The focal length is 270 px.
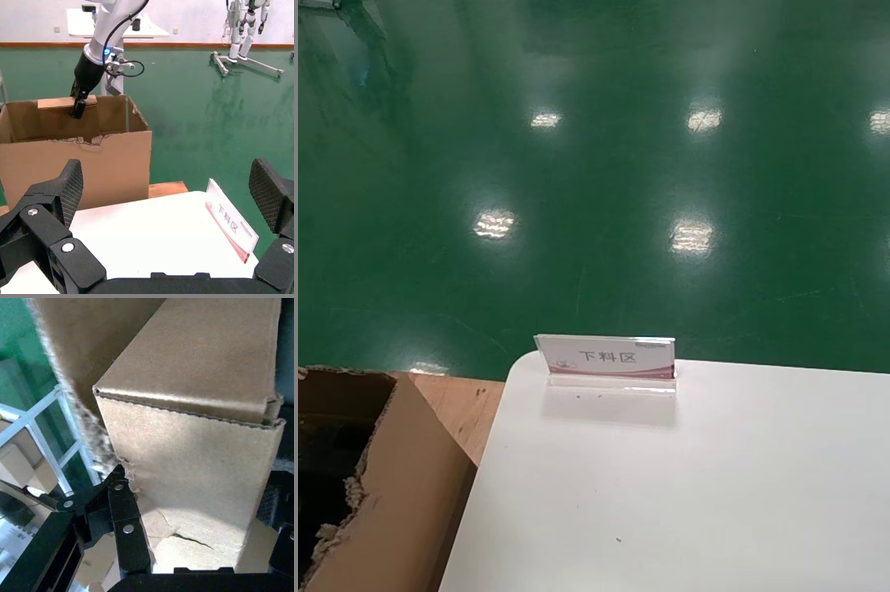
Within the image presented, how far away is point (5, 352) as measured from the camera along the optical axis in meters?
1.622

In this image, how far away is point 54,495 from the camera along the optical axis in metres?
1.604

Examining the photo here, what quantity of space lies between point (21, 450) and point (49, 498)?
0.510m

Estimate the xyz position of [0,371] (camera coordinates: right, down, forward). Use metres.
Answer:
(-0.933, -0.470, 1.782)

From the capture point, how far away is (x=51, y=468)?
1372mm

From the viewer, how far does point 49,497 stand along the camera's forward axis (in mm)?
1591

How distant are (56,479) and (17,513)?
0.538 meters

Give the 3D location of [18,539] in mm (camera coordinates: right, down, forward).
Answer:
(-953, 704, 2040)

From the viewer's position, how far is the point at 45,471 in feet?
4.368

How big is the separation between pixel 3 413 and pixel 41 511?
68.9 centimetres

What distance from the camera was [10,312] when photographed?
4.496ft

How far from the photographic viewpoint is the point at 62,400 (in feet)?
4.314

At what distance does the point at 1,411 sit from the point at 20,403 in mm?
793

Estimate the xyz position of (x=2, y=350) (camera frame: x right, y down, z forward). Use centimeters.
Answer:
(-83.7, -55.2, 162.0)

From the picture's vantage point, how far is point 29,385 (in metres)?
1.742

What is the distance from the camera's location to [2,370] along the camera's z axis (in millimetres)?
1765
